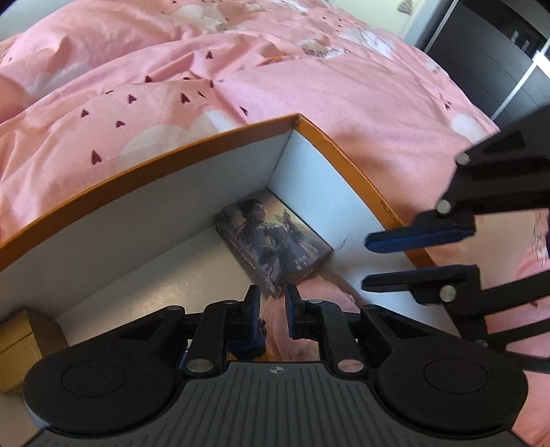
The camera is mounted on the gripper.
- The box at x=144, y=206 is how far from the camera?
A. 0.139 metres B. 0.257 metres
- A. 0.139 metres
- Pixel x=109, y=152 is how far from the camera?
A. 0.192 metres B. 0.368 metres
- A. 0.192 metres
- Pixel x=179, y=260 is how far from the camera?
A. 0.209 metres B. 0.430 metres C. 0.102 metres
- A. 0.209 metres
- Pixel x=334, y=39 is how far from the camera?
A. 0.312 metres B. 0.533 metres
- B. 0.533 metres
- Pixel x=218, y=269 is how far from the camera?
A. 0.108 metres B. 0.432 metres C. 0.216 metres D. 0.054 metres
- C. 0.216 metres
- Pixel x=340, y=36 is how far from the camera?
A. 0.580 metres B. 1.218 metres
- A. 0.580 metres
